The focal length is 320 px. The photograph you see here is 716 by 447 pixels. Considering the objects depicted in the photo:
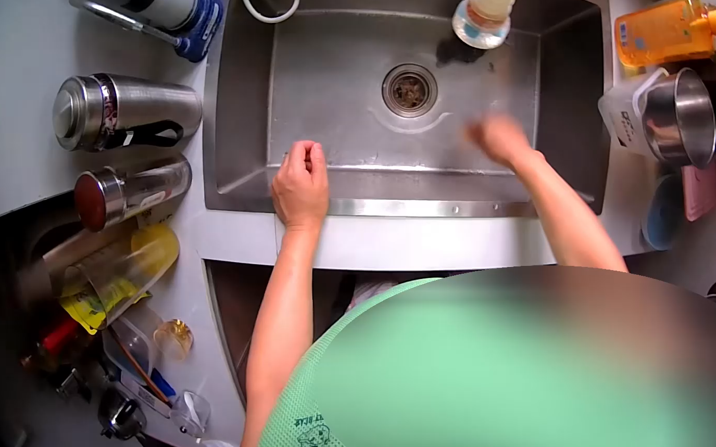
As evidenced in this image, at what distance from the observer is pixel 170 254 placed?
1.412 ft

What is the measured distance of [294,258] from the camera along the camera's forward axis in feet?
1.298

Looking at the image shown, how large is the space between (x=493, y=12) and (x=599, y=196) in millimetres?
423

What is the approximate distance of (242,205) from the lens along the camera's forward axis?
45.3 centimetres

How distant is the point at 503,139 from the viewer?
1.355 feet

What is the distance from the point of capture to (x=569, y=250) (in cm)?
30.7

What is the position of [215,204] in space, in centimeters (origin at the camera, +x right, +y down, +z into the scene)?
(-21.7, -2.3, 45.3)

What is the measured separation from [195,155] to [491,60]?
593mm

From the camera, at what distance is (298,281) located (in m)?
0.393

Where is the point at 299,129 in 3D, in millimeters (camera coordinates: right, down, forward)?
(-120, -185, 618)

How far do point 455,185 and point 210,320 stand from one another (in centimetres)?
51.8

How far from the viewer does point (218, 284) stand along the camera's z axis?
68.5 cm

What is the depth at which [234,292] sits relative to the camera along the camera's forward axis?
0.705 m

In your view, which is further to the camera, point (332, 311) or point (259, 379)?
point (332, 311)

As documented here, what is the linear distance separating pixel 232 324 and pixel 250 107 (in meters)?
0.487

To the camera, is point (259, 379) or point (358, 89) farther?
point (358, 89)

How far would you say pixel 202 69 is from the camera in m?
0.400

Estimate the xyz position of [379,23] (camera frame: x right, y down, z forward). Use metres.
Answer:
(0.028, -0.395, 0.547)

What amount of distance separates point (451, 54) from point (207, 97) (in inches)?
18.53

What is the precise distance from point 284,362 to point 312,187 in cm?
21.4
